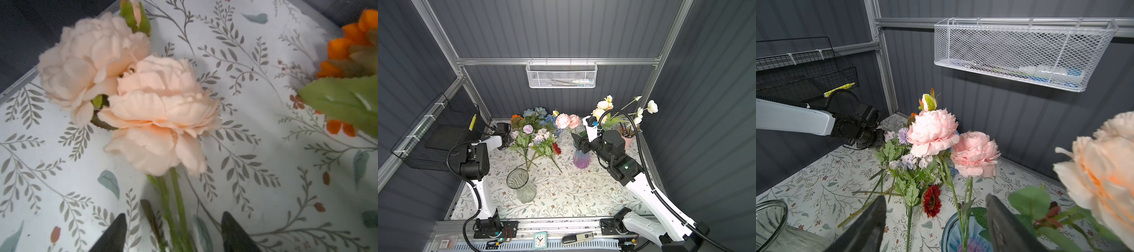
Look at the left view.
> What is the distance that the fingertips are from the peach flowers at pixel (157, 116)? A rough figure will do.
It's 6 centimetres.
